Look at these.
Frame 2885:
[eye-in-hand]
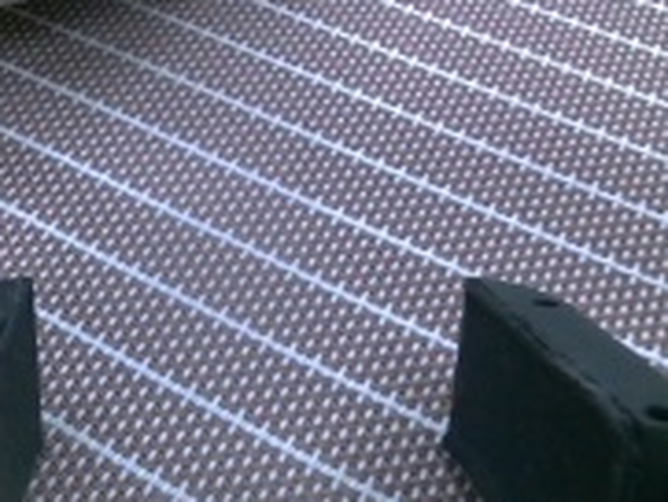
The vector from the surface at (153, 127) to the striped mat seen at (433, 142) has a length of 4.8 cm.
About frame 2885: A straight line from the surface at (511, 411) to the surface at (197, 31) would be 9.6 cm long.
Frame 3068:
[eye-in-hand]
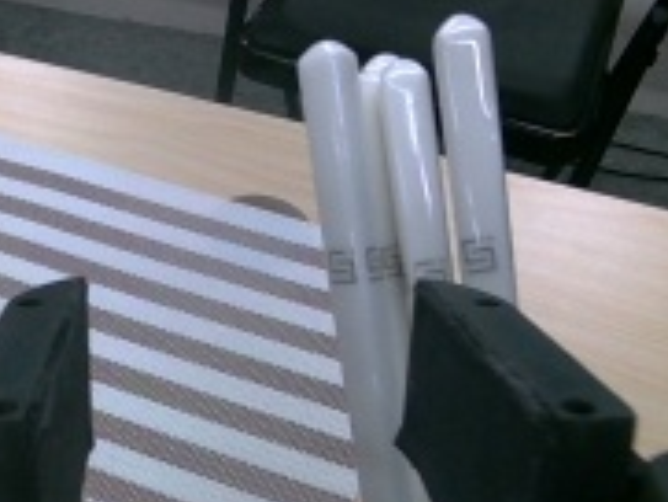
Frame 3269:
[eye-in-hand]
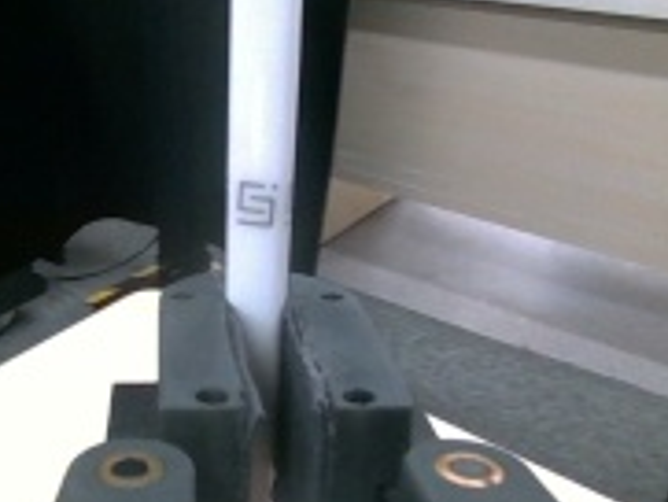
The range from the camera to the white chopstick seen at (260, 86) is 9.0 cm.
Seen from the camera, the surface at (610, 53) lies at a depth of 145.6 cm.
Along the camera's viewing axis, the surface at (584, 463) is 144.4 cm out.
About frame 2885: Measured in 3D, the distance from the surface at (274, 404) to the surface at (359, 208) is 3.7 cm.
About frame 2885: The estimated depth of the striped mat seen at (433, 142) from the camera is 14.2 cm.
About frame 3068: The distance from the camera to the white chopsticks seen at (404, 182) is 12.0 cm.
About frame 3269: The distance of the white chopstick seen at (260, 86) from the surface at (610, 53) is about 147.2 cm.
